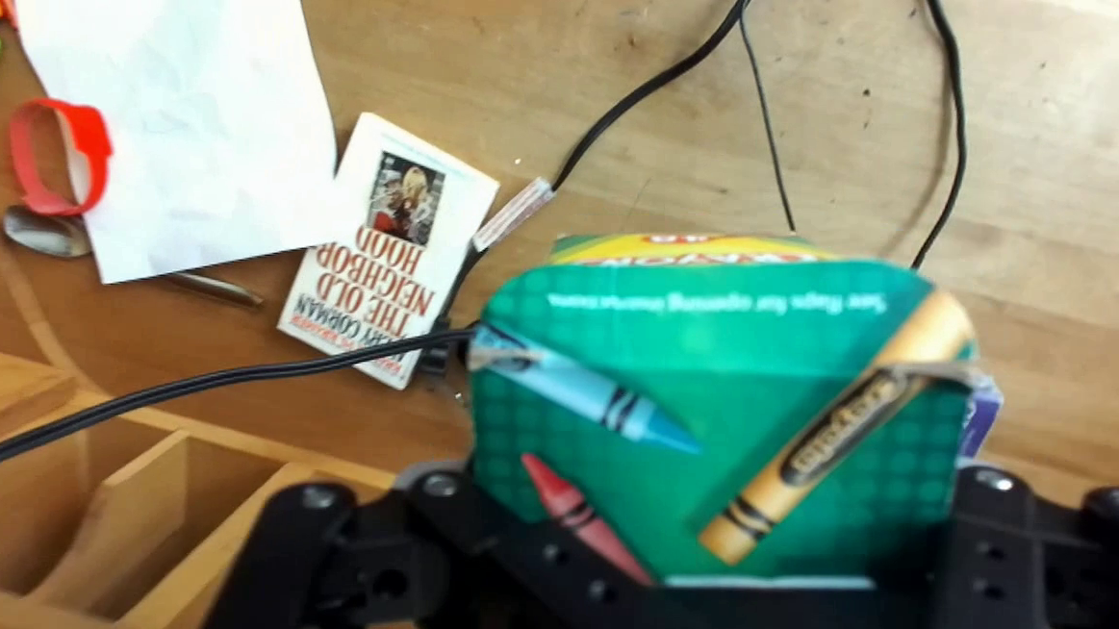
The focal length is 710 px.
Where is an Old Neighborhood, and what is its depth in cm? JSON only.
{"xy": [392, 255], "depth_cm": 51.4}
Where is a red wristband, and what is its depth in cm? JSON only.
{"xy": [92, 145], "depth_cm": 51.3}
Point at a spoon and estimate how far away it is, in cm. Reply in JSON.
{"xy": [42, 232], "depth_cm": 54.7}
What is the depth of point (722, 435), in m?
0.104
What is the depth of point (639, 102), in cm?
47.6
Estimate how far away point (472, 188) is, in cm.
49.4
